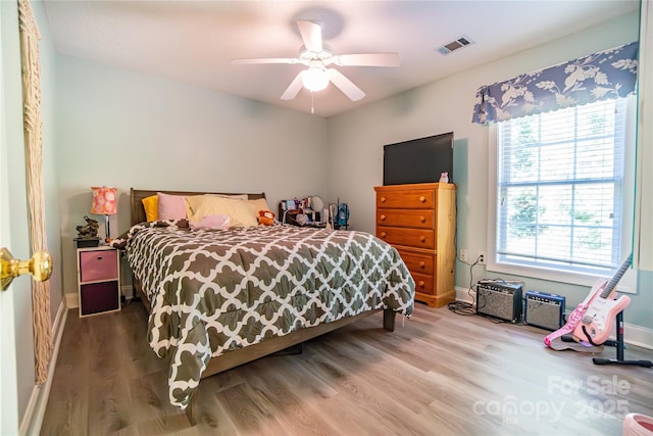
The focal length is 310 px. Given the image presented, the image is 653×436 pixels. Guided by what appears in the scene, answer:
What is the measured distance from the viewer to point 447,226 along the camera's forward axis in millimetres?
3201

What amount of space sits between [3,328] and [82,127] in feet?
10.8

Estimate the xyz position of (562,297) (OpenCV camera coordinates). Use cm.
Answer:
(196, 66, 254)

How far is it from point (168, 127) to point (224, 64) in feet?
3.31

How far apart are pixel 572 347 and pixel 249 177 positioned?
12.3 feet

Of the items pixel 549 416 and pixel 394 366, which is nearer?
pixel 549 416

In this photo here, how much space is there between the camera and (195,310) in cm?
144

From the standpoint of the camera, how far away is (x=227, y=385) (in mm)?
1756

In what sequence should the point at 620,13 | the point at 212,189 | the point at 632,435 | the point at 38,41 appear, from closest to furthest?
1. the point at 632,435
2. the point at 38,41
3. the point at 620,13
4. the point at 212,189

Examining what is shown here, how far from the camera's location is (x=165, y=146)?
3465mm

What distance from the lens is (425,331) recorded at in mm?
2494

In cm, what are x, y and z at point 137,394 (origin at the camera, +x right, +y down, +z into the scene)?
(-103, 96, 166)

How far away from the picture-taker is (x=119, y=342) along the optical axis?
7.48ft

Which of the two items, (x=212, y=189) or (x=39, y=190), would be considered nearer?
(x=39, y=190)

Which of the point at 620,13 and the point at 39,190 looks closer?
the point at 39,190

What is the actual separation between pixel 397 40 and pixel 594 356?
2816 millimetres

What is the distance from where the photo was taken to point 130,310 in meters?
2.95

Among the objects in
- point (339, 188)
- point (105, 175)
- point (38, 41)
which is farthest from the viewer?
point (339, 188)

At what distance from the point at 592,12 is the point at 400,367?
2.90 m

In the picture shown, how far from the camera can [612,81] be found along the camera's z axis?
2254mm

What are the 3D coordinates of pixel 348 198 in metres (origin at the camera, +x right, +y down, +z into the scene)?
(0.34, -0.30, 4.70)

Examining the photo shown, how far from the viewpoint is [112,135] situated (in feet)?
10.4

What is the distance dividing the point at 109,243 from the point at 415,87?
370cm
